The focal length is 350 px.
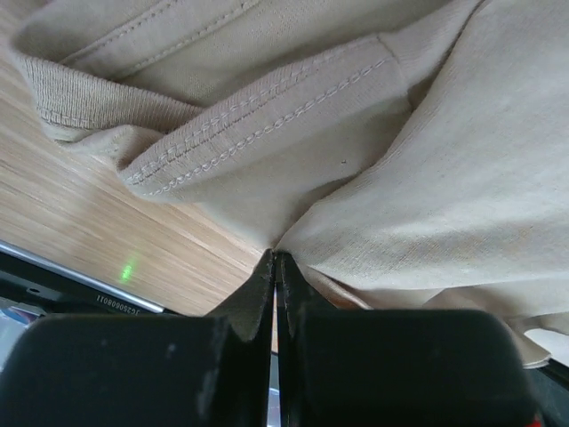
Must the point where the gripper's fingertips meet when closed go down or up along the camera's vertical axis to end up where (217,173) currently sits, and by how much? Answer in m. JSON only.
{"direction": "up", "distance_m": 0.030}

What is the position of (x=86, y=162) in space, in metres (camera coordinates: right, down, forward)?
(-0.077, -0.021, 0.135)

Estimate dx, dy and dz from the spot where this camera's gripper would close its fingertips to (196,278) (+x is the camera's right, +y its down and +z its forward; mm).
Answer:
(-51, 21, 65)

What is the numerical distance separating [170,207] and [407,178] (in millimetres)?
100

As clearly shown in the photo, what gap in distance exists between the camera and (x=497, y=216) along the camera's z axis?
0.397ft

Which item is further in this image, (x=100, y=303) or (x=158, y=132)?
(x=100, y=303)

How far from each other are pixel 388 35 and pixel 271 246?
97 millimetres

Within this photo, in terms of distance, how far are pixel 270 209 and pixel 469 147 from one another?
0.230 ft

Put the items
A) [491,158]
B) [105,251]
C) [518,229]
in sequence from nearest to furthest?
[491,158]
[518,229]
[105,251]

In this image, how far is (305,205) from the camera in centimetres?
13.3

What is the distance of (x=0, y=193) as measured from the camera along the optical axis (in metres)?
0.16

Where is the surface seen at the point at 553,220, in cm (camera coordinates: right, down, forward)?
(9.3, 0.2, 11.9)

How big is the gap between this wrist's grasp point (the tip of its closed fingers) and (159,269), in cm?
9.5

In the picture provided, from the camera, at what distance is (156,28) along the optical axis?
0.09 metres

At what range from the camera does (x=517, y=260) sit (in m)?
0.14

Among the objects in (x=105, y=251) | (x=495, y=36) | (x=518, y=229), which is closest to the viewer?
(x=495, y=36)

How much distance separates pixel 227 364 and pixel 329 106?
0.06 metres

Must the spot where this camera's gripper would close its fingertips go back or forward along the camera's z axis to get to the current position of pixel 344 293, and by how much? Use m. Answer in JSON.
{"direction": "forward", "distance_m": 0.028}

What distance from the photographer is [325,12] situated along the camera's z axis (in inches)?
3.15

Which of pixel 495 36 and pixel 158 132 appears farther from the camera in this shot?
pixel 158 132

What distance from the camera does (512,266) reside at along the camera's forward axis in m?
0.14

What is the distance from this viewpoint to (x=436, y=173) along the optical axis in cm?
10.6

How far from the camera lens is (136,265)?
207 millimetres

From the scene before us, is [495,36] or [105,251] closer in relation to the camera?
[495,36]

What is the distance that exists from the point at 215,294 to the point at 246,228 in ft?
0.34

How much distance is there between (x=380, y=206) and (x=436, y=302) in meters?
0.10

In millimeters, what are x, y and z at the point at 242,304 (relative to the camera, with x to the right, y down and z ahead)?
(-11, 23, 89)
